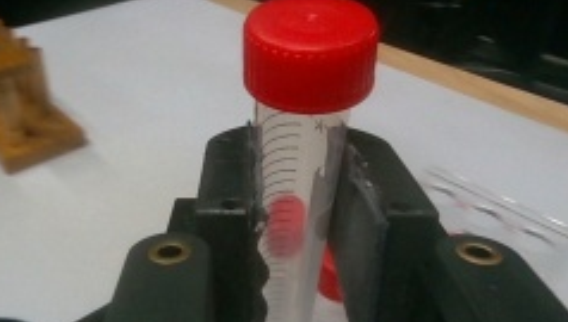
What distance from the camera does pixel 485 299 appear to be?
0.063 m

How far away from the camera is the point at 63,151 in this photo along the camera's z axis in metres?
0.404

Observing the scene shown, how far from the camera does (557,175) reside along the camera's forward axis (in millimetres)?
420

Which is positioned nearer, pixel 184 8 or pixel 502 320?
pixel 502 320

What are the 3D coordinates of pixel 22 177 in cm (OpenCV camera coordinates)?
(-19.7, 1.3, 37.6)

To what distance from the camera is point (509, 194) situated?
1.296ft

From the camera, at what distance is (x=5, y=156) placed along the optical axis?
37.3cm

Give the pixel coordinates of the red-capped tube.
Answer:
(299, 182)

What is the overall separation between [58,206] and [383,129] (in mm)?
274

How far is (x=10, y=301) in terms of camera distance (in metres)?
0.284

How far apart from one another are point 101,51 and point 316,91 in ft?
1.848

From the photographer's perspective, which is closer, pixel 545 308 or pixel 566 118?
pixel 545 308

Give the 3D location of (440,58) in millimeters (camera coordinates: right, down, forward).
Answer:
(614, -409, 2100)

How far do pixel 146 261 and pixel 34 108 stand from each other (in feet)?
1.373

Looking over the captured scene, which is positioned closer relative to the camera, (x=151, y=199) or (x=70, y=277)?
(x=70, y=277)

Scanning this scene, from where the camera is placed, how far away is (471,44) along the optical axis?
2230mm

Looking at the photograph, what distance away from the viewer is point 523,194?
0.396 metres

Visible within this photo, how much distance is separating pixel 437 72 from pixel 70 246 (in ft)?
1.496
